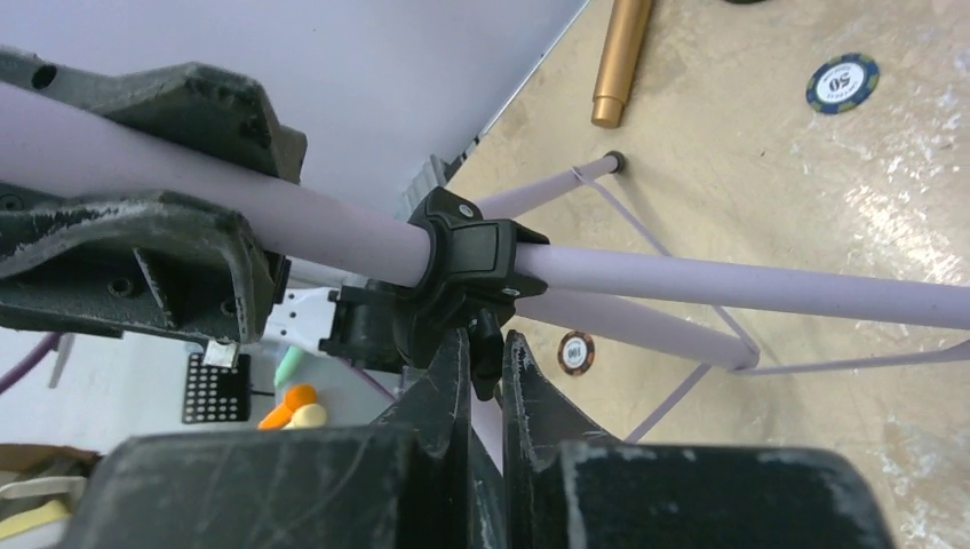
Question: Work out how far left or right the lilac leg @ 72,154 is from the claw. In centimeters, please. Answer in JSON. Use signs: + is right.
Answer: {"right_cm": -9}

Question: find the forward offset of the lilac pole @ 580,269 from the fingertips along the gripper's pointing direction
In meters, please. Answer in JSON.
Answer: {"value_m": 0.02}

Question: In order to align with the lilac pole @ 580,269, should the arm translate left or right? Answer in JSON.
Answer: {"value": "right"}

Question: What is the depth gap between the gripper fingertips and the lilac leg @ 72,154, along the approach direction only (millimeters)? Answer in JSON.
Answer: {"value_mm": 7}

